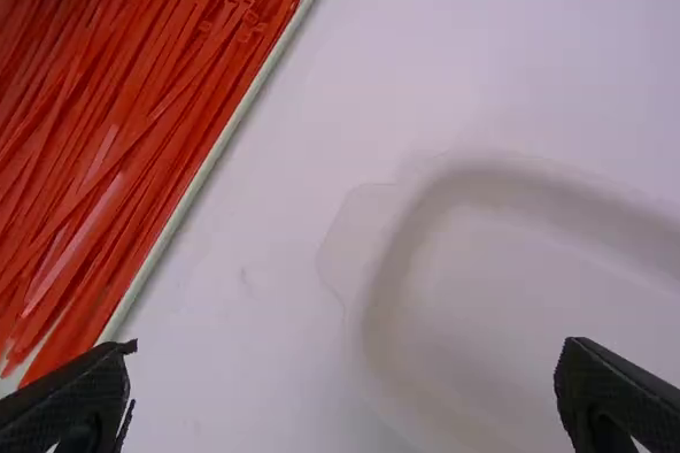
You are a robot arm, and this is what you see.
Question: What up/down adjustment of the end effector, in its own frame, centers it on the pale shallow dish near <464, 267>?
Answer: down 68 millimetres

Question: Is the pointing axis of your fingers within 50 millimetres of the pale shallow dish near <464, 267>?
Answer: no

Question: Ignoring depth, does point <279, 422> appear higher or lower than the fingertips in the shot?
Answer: lower

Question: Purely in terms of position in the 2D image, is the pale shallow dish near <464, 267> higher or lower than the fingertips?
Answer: higher

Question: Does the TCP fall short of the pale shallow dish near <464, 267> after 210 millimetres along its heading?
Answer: no

